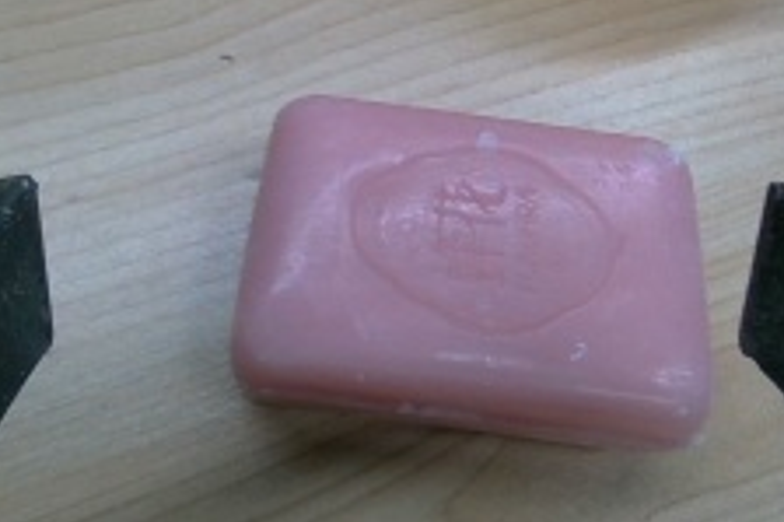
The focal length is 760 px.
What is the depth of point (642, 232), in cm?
12.4
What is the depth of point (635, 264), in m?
0.121
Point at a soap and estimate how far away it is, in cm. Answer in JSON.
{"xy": [474, 271], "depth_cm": 12.0}
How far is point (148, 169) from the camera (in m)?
0.159
